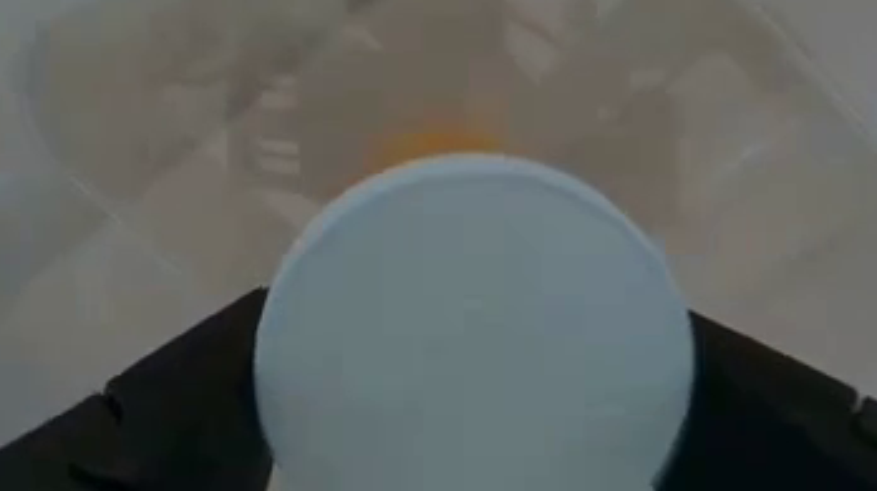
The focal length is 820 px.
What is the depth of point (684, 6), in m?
0.164
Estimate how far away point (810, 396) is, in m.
0.074
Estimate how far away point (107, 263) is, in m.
0.182
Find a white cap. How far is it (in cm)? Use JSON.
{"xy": [475, 356], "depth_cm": 8.1}
